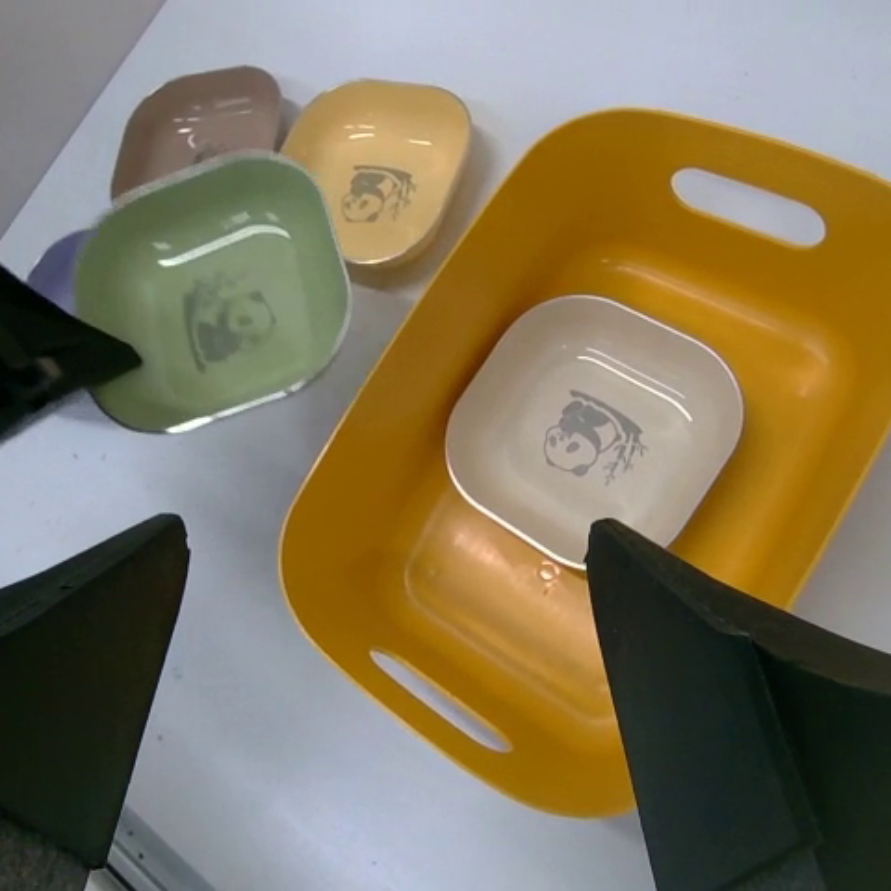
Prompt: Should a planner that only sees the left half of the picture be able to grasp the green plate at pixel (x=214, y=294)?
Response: yes

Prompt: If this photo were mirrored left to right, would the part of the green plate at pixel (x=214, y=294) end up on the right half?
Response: yes

